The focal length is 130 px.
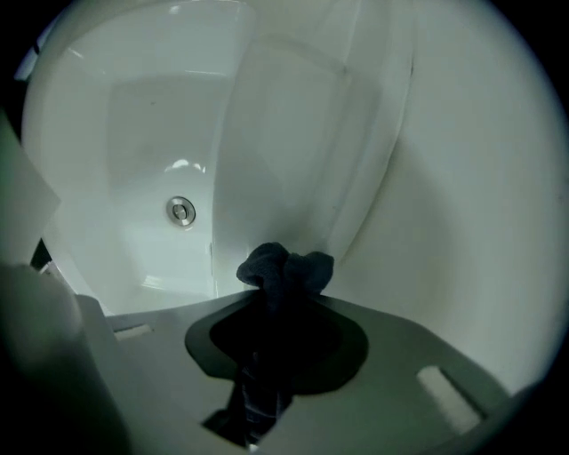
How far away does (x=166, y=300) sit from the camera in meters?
0.310

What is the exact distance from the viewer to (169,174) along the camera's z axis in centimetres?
17.9

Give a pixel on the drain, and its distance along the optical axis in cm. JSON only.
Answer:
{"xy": [180, 210], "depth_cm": 22.0}

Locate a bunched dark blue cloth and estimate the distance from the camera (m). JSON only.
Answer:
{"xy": [284, 266], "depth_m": 0.101}

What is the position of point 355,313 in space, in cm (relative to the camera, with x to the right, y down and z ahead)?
(4.2, 5.1, 6.4)

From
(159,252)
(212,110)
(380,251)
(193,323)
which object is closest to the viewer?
(193,323)

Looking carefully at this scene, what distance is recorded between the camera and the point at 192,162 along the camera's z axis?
0.175 metres

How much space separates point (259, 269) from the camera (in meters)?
0.100

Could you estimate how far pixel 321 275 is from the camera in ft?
0.324

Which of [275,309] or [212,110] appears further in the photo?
[212,110]

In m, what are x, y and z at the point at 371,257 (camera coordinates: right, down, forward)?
(0.064, 0.023, 0.085)

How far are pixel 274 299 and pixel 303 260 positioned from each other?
1.43 inches

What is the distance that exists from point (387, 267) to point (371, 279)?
0.015 meters

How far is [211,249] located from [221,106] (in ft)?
0.842

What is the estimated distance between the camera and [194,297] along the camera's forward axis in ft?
1.025

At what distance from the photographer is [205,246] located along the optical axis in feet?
0.870

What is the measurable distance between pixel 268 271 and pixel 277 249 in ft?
0.066

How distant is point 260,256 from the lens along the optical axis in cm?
10.6
